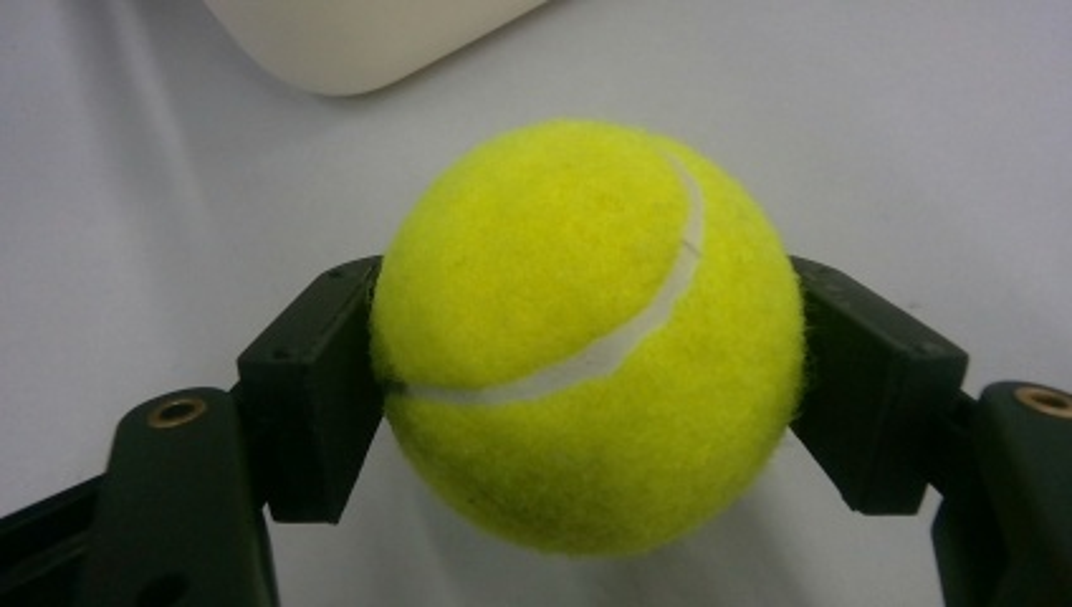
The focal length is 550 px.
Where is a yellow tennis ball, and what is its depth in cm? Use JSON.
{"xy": [590, 319], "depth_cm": 6.6}
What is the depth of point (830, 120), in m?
0.15
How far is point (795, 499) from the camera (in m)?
0.12
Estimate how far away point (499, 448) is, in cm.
6.9
